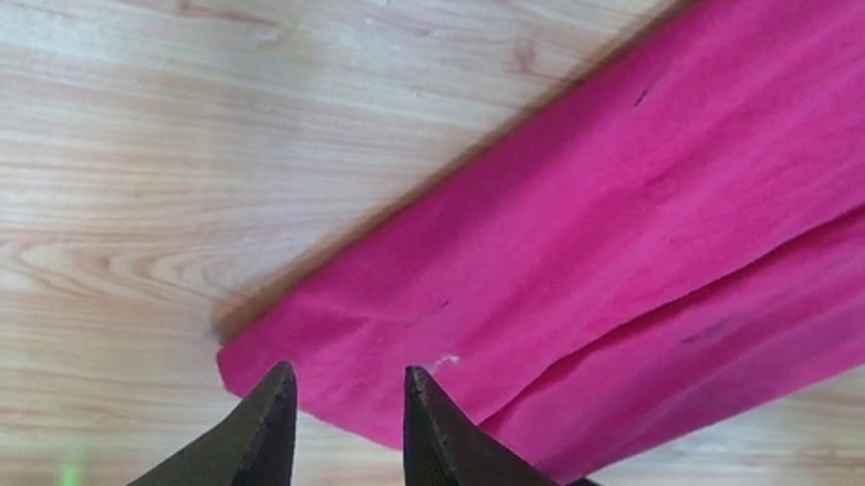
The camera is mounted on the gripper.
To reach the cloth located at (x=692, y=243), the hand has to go right.
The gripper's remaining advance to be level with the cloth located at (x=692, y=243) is 7.2 cm.
